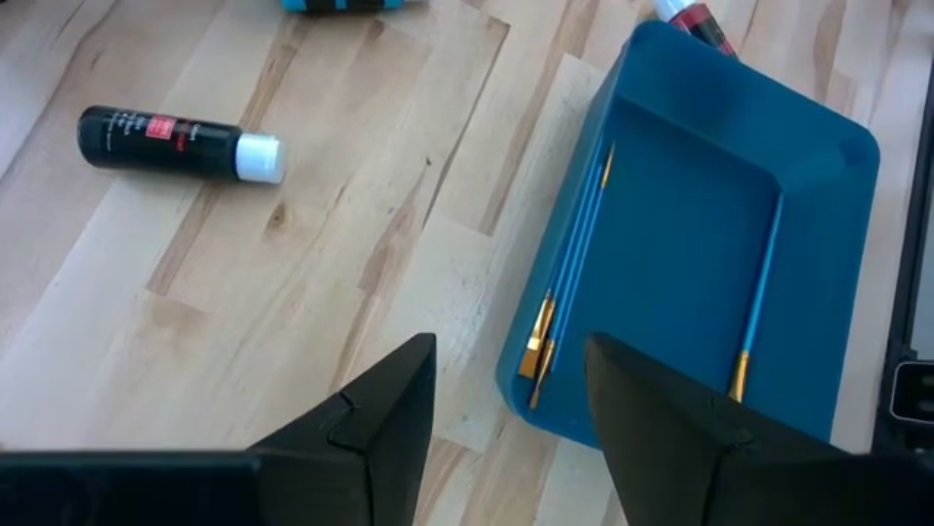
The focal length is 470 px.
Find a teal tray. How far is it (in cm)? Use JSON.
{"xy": [701, 176], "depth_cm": 35.4}
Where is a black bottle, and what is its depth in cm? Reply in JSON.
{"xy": [172, 142], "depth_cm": 25.3}
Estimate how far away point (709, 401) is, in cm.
7.2
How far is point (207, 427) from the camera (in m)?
0.261
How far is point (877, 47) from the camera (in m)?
0.417
